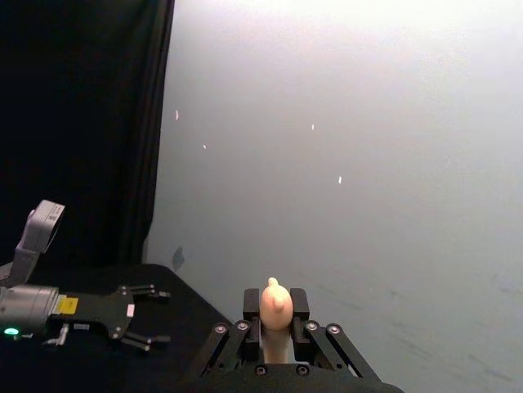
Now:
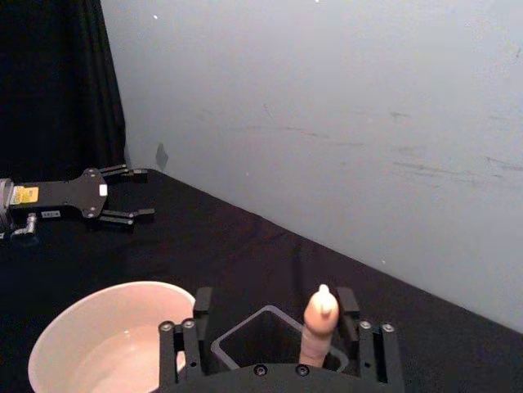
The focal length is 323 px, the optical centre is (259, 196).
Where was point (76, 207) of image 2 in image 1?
[104, 325]
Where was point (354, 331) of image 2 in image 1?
on the gripper
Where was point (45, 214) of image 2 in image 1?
[76, 326]
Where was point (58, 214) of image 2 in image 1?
[87, 328]
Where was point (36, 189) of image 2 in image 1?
[76, 300]
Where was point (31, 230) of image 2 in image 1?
[62, 342]
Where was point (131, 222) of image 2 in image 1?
[147, 348]
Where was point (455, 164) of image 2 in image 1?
[442, 353]
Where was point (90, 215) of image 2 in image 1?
[114, 336]
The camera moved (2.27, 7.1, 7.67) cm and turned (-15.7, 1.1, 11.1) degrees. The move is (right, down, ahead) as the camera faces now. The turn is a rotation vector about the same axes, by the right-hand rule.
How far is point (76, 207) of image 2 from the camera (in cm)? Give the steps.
Match in image 1: (104, 325)
Lens distortion: small
With the camera's turn undone = (104, 325) rotated by (15.7, -1.1, -11.1) degrees = (126, 257)
Parallax in x = 126 - 76 = 50 px
Pixels from centre = 126 - 259 = -133 px
Depth = (focal length * move right - pixels from centre * move ahead) / parallax = (323 * 2.27 - (-133) * 7.67) / 50 = (733.21 - (-1020.11)) / 50 = 1753.32 / 50 = 35.1 cm
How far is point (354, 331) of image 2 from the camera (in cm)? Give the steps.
Match in image 1: it moves with the camera, so can't triangulate
Estimated depth ~ 13.7 cm
